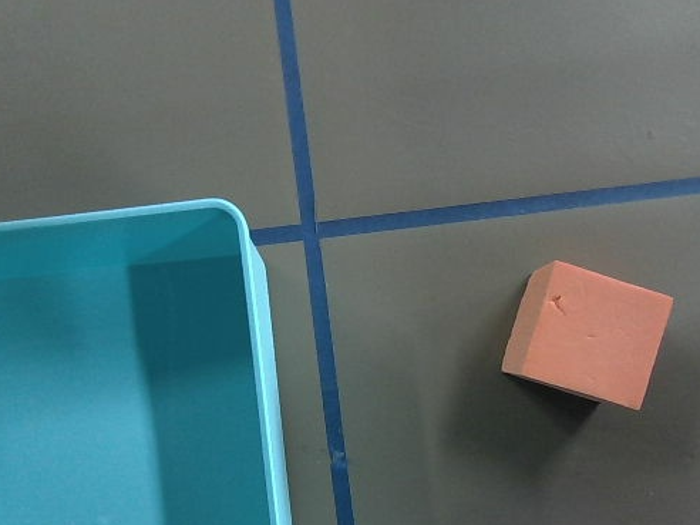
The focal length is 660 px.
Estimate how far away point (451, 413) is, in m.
0.391
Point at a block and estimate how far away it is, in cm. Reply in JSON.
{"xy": [588, 332], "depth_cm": 33.4}
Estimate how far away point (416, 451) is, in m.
0.391
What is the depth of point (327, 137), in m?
0.390
